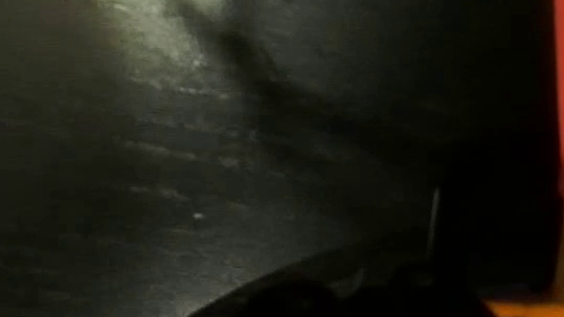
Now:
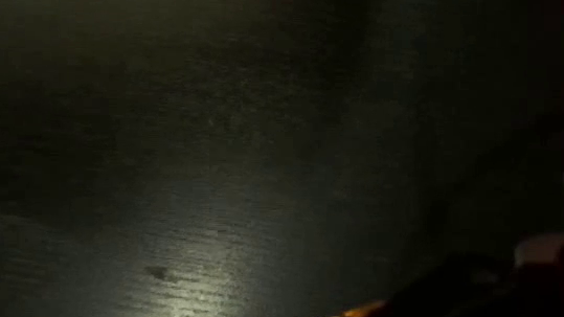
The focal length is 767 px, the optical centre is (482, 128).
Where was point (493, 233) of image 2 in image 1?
out of view
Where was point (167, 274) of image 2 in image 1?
out of view
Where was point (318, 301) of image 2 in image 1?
out of view
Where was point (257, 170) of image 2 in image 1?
out of view
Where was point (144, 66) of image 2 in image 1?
out of view
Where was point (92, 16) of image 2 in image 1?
out of view
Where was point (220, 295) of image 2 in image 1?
out of view
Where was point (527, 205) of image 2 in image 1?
out of view
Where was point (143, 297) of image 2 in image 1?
out of view
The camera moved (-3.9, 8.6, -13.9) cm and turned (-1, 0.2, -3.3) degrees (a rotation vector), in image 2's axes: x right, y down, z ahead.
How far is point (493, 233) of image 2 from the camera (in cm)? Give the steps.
Match in image 1: out of view, so can't triangulate
Depth ≈ 35.8 cm
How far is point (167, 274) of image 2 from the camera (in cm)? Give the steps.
Match in image 1: out of view, so can't triangulate
Depth ≈ 37.2 cm
